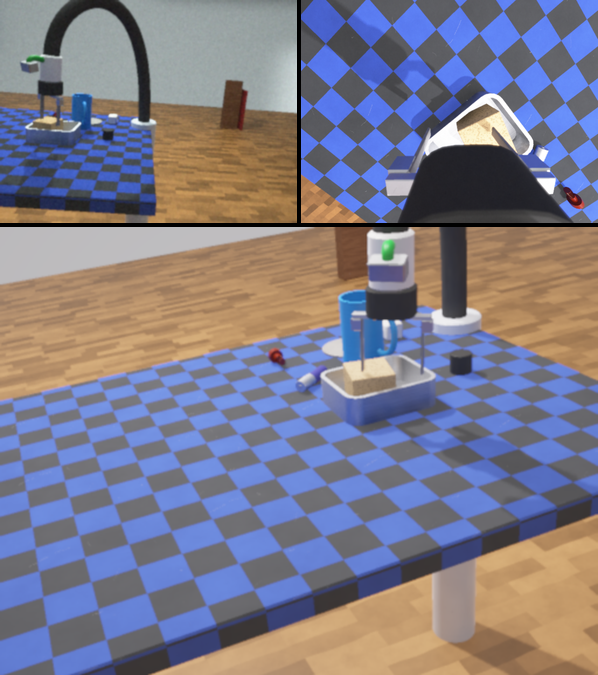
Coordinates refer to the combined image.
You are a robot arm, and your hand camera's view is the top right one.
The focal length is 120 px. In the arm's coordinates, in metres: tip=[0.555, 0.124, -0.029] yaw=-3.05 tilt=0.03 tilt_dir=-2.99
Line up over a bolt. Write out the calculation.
Bolt: pixel (574, 199)
Where the gripper would land: (460, 130)
Offset right in the image ≈ 0.219 m
Offset up in the image ≈ -0.162 m
Image right, in the arm's axes = (cos(yaw), sin(yaw)) = (cos(-3.05), sin(-3.05)) = (-0.996, -0.091)
Image up, in the arm's axes = (-sin(yaw), cos(yaw)) = (0.091, -0.996)
Move = offset right · image right + offset up · image up = 0.219 · (-0.996, -0.091) + (-0.162) · (0.091, -0.996) = (-0.233, 0.141) m
New position = tip + move = (0.555, 0.124) + (-0.233, 0.141) = (0.322, 0.265) m
Length of the move = √((-0.233)² + 0.141²) = 0.272 m
Already lined up (within 0.02 m)? 0.272 ≥ 0.02, so no
